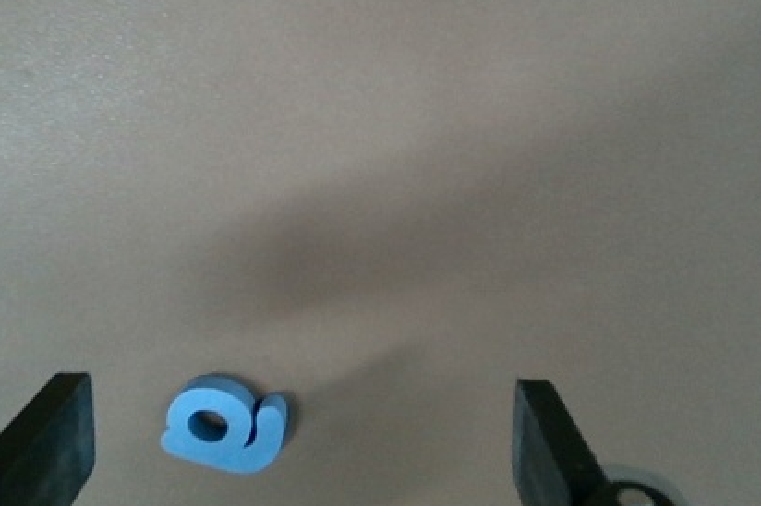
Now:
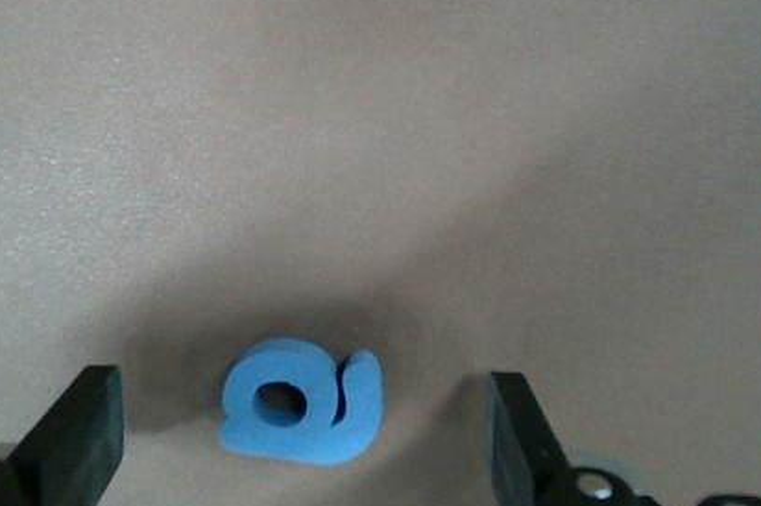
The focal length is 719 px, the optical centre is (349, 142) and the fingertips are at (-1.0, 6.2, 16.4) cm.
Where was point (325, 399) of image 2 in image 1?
[241, 427]
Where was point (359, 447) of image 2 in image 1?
[262, 463]
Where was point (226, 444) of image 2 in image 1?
[165, 448]
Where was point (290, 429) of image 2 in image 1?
[214, 444]
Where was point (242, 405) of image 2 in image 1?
[181, 423]
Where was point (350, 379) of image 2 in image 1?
[261, 414]
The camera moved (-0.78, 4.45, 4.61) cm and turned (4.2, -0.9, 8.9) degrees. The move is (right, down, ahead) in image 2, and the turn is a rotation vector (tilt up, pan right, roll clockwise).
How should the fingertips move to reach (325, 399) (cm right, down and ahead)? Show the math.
Match in image 1: (241, 427)
Lens distortion: small
Without the rotation = (241, 427) rotated by (-4.2, 0.9, -8.9) degrees = (300, 502)
Parallax in y = 502 - 399 = 103 px
Pixels from centre = 502 - 142 = 360 px
Depth = (focal length · move down - pixels from centre · move ahead) / parallax = (719 · 4.45 - 360 · 4.61) / 103 = (3199.55 - 1659.6) / 103 = 1539.95 / 103 = 15.0 cm
Right of the camera = (x - centre x) · depth / focal length = (325 - 349) · 15.0 / 719 = -0.5 cm
Down from the camera = (y - centre y) · depth / focal length = (399 - 142) · 15.0 / 719 = 5.4 cm
From the fingertips = (right, down, depth) - fingertips = (-0.5, 5.4, 15.0) - (-1.0, 6.2, 16.4) = (0.5, -0.8, -1.4) cm
Between the fingers? yes
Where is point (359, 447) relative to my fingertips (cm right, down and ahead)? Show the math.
Match in image 1: (262, 463)
Lens distortion: small
Without the rotation = (262, 463) rotated by (-4.2, 0.9, -8.9) degrees = (327, 537)
Parallax in y = 537 - 447 = 90 px
Pixels from centre = 537 - 142 = 395 px
Depth = (focal length · move down - pixels from centre · move ahead) / parallax = (719 · 4.45 - 395 · 4.61) / 90 = (3199.55 - 1820.95) / 90 = 1378.6 / 90 = 15.3 cm
Right of the camera = (x - centre x) · depth / focal length = (359 - 349) · 15.3 / 719 = 0.2 cm
Down from the camera = (y - centre y) · depth / focal length = (447 - 142) · 15.3 / 719 = 6.5 cm
From the fingertips = (right, down, depth) - fingertips = (0.2, 6.5, 15.3) - (-1.0, 6.2, 16.4) = (1.2, 0.3, -1.1) cm
Between the fingers? yes
